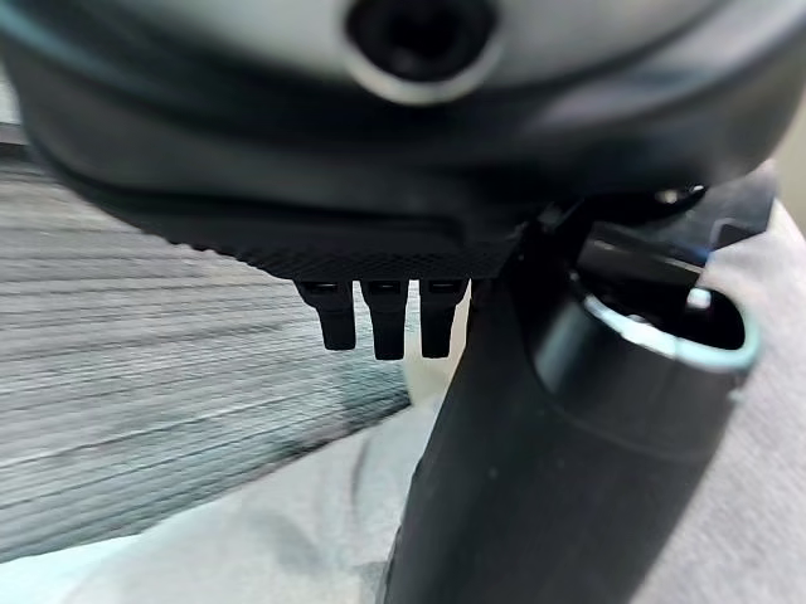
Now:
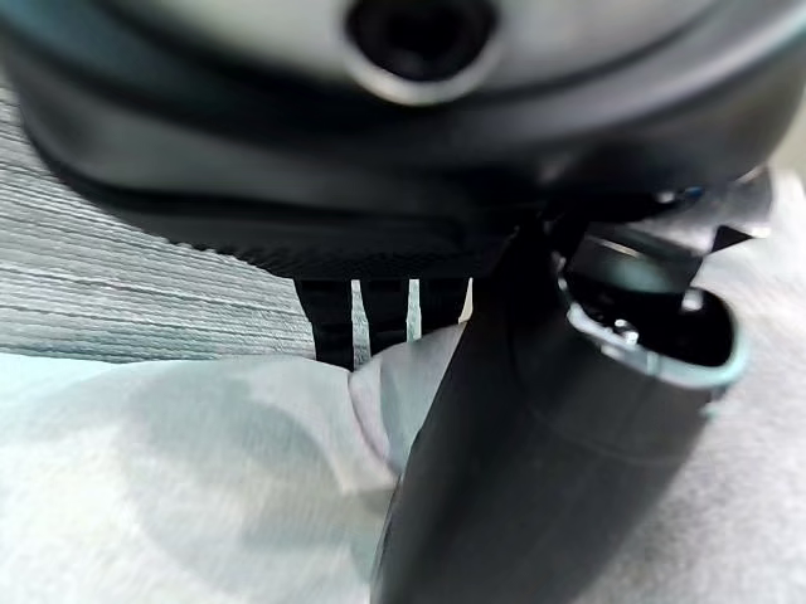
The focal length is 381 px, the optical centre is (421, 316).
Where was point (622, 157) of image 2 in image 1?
on the gripper
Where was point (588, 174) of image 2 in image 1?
on the gripper
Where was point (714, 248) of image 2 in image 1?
on the gripper
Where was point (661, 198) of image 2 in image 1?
on the gripper
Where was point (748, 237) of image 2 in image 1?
on the gripper
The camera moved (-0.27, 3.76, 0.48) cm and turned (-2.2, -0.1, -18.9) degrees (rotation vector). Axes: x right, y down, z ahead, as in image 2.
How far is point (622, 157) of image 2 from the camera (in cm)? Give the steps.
Same point in image 1: it moves with the camera, so can't triangulate
Depth ≈ 5.1 cm
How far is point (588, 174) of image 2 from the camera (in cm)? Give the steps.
Same point in image 1: it moves with the camera, so can't triangulate
Depth ≈ 5.3 cm
